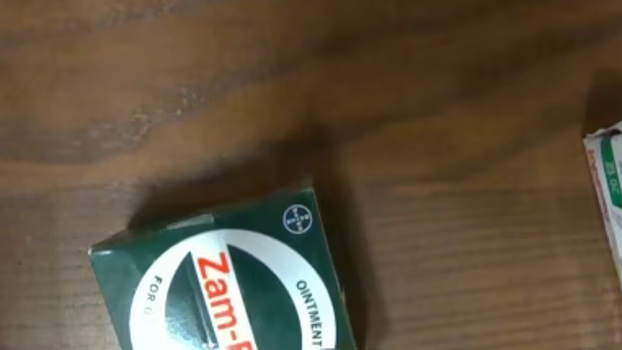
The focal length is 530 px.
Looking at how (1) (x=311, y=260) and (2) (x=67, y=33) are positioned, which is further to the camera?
(2) (x=67, y=33)

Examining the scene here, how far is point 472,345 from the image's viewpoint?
16.6 centimetres

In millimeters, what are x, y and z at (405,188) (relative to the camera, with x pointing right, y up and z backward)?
(29, -5, -163)

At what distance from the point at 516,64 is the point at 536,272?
0.06m

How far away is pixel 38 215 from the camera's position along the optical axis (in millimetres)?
168

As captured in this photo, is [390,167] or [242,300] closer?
[242,300]

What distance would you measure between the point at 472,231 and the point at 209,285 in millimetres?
81

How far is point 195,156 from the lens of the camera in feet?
0.54

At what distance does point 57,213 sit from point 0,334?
0.05 metres

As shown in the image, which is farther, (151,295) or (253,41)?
(253,41)

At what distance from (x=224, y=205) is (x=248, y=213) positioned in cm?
2.5

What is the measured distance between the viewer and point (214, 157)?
0.541 feet

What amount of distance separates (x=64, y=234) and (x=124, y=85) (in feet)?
0.17

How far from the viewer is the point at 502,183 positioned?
16.2 centimetres

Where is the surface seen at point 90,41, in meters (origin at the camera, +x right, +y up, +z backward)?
(-0.067, 0.040, -0.164)

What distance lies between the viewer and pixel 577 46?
0.16 m

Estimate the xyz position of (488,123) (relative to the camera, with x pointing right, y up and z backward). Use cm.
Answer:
(5.4, 1.5, -16.2)

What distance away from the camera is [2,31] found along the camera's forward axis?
0.17 meters

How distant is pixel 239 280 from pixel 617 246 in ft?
0.36

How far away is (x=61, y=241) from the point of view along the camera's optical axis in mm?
168

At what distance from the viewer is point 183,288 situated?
0.14 m
